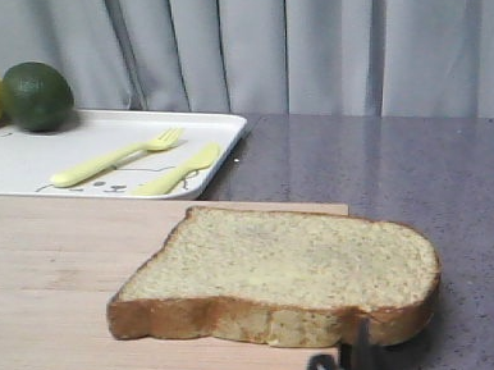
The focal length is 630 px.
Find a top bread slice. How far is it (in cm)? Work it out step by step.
Pixel: (278, 279)
Endpoints: (136, 271), (438, 286)
Size in pixels = √((438 − 136)² + (286 − 271)²) = 302 px
Physical size ≈ 14.1 cm
Distance = focal length × physical size / size in pixels = 630 × 14.1 / 302 = 29.4 cm
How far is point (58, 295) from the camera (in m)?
0.310
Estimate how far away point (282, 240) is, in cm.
33.2
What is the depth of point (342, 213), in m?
0.416
